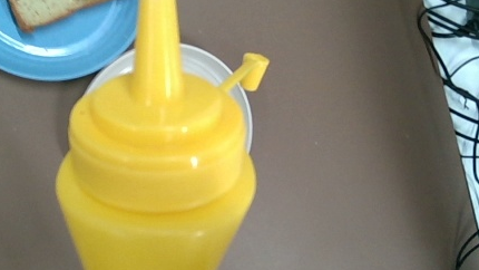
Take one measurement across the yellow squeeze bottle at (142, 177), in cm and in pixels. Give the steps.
Real size ≈ 3.7 cm
Endpoints: (70, 146), (241, 220)
Apparent size = sqrt((241 - 70)^2 + (220 - 146)^2) = 186 px
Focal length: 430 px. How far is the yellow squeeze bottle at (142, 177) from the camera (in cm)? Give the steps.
Depth = focal length * real size / apparent size = 430 * 3.7 / 186 = 8.6 cm
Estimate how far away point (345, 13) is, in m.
0.53
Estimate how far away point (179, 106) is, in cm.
8.4
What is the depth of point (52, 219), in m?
0.47
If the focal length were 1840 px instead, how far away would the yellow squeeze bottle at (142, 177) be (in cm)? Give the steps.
Depth = focal length * real size / apparent size = 1840 * 3.7 / 186 = 36.6 cm
